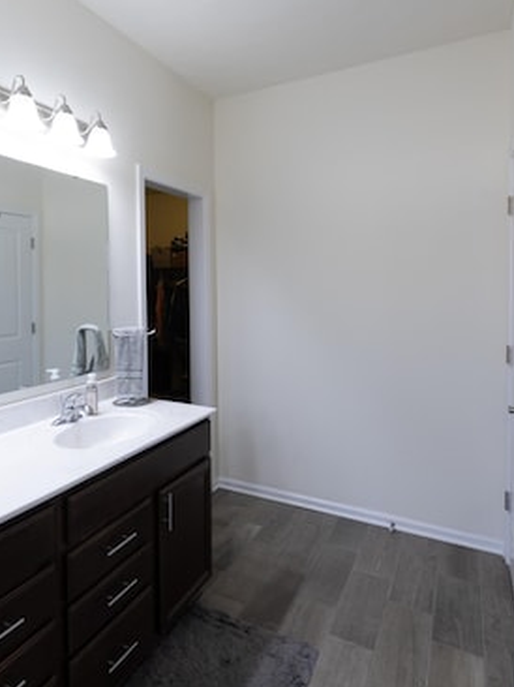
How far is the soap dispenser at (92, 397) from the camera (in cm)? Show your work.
Edge pixels: (91, 373), (92, 415)
Physical size ≈ 19.0 cm
Size in pixels = √((92 − 91)² + (415 − 373)²) = 42 px
Focal length ≈ 460 px
Depth = focal length × physical size / size in pixels = 460 × 19.0 / 42 = 208.1 cm
